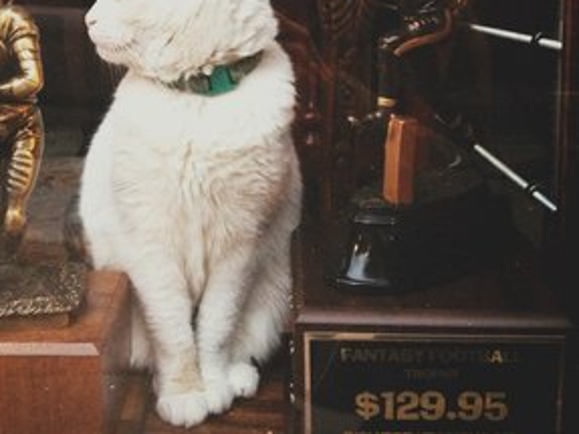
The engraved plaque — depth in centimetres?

Roughly 96.1cm.

